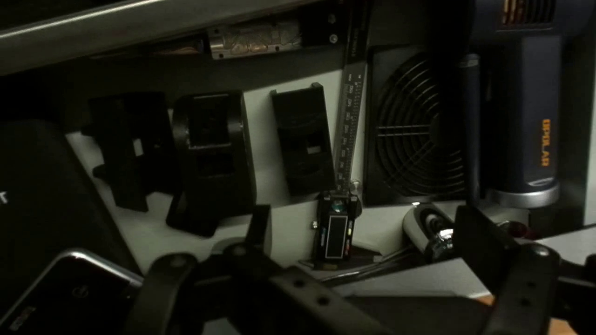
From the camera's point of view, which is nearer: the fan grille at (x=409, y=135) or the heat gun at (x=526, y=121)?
the heat gun

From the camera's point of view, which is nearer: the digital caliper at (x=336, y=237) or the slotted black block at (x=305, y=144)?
the slotted black block

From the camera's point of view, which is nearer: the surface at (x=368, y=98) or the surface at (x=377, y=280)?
the surface at (x=377, y=280)

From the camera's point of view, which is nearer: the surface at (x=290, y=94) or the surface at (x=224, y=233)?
the surface at (x=290, y=94)

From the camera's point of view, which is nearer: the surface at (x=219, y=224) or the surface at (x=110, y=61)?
the surface at (x=110, y=61)

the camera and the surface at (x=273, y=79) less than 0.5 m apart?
yes

